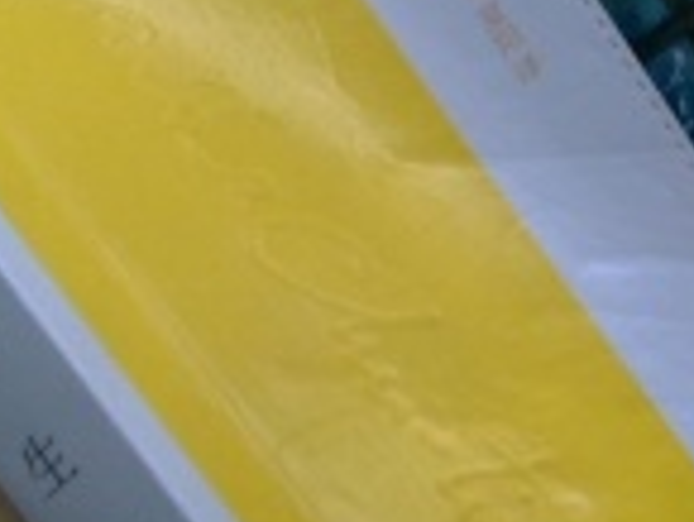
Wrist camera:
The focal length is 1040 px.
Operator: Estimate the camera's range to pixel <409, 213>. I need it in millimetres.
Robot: About 84 millimetres.
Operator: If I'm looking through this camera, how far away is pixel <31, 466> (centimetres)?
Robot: About 6.6 centimetres.
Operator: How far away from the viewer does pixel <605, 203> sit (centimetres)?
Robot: About 8.7 centimetres.
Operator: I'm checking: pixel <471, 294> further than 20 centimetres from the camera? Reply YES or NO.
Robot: NO.
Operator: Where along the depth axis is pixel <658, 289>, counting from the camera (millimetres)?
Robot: About 87 millimetres.
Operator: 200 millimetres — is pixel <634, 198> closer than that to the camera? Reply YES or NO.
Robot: YES.
